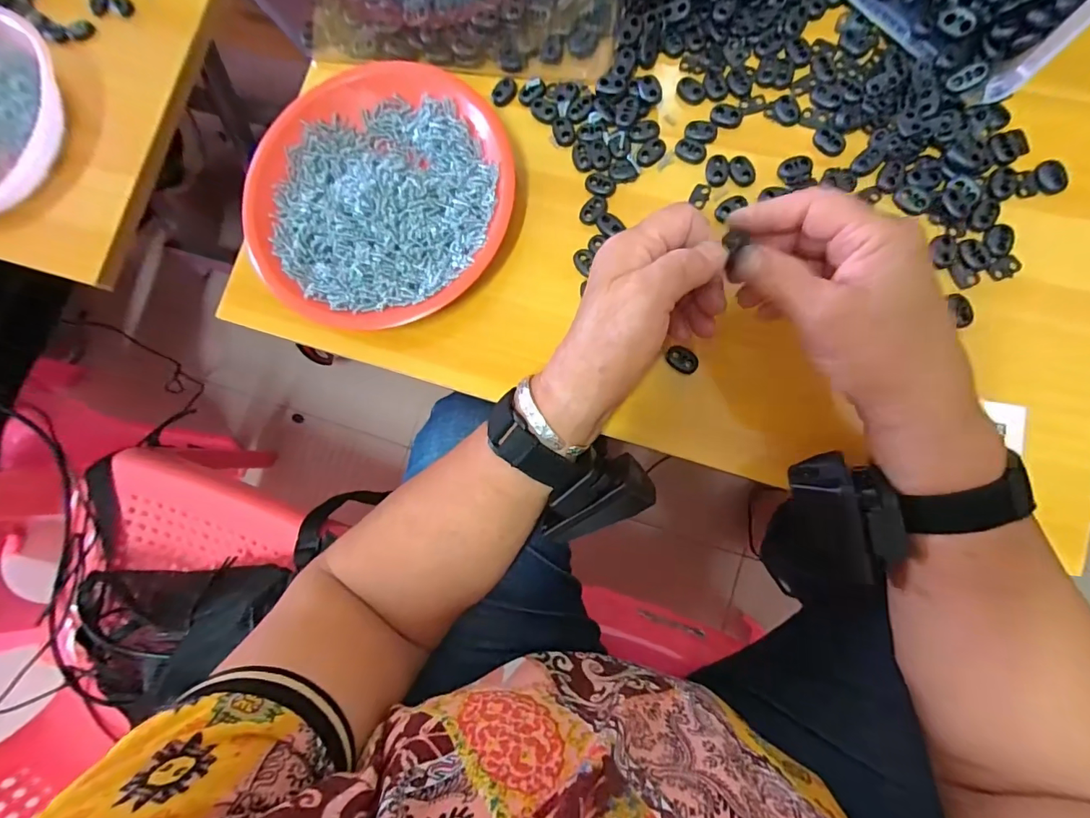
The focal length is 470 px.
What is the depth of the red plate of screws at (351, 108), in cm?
33.9
